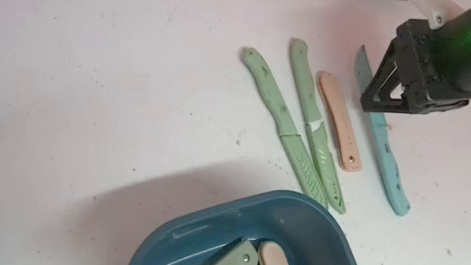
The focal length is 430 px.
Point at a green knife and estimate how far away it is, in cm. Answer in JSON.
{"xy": [317, 137], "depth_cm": 40.6}
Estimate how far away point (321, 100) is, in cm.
43.1
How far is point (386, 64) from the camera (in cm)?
39.7
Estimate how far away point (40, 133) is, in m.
0.31
